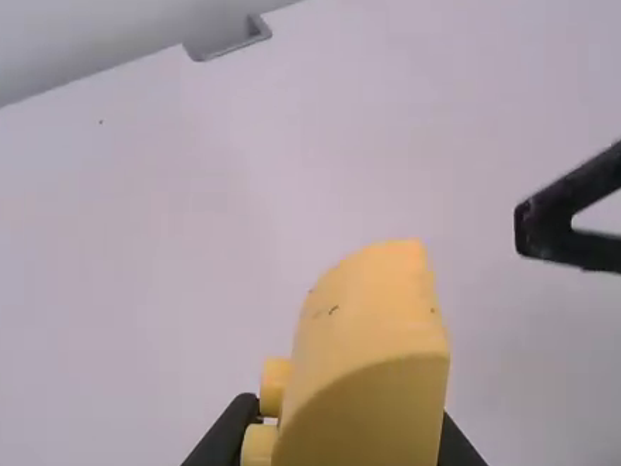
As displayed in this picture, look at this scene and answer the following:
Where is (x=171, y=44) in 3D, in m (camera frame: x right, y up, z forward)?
(-0.113, 0.154, 0.448)

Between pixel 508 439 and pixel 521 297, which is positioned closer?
pixel 508 439

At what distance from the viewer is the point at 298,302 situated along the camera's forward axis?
29.4 centimetres

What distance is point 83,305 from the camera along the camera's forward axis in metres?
0.299

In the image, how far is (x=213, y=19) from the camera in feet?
1.478

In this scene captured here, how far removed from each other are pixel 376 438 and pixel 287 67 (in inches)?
14.56

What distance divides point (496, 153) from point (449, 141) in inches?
1.19

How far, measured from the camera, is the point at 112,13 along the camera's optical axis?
40.8 centimetres

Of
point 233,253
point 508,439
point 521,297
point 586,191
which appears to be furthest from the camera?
point 233,253

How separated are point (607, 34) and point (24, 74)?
439mm

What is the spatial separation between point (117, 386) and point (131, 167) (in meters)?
0.143

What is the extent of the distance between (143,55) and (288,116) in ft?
0.503

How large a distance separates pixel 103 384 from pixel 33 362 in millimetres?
41

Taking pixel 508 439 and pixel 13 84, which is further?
pixel 13 84

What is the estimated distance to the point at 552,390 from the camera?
0.259m

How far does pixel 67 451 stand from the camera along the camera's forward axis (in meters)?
0.257

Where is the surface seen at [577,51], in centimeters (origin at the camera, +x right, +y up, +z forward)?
(19.9, 13.5, 39.7)

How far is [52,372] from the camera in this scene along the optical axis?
0.915ft

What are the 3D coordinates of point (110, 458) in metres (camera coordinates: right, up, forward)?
(-0.090, -0.102, 0.254)

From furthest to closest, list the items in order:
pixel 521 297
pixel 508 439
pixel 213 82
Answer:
pixel 213 82 → pixel 521 297 → pixel 508 439

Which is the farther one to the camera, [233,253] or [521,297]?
[233,253]

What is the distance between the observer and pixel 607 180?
140mm

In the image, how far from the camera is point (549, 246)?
0.482ft
